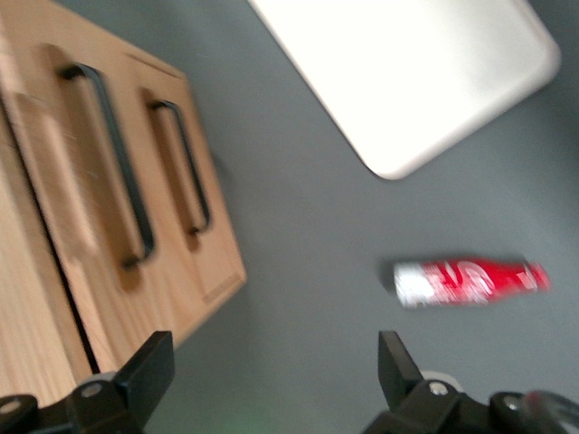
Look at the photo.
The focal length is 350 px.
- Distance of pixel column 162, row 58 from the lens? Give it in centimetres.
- 54.3 centimetres
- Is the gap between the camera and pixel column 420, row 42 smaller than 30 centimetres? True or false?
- False
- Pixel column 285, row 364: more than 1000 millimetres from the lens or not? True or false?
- False
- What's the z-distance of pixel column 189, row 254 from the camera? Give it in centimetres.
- 41.8 centimetres
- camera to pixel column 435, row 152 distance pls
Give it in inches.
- 19.1 inches
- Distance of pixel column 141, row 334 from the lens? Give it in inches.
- 11.9 inches
